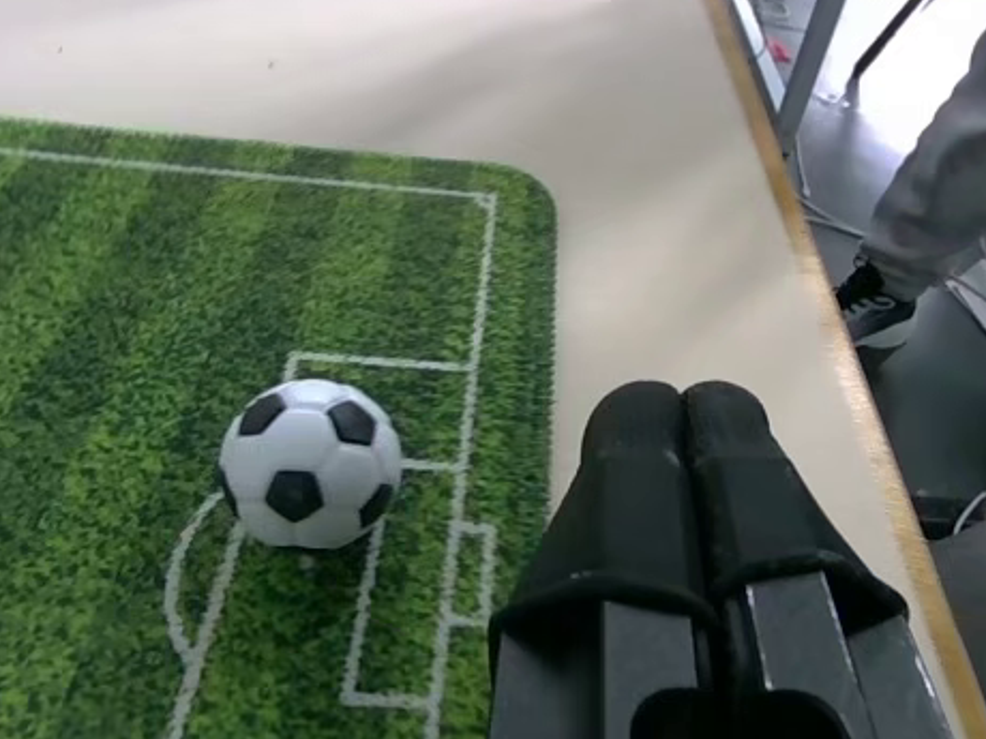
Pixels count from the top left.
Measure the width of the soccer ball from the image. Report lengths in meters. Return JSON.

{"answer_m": 0.024}

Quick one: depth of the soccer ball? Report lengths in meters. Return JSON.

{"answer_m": 0.113}

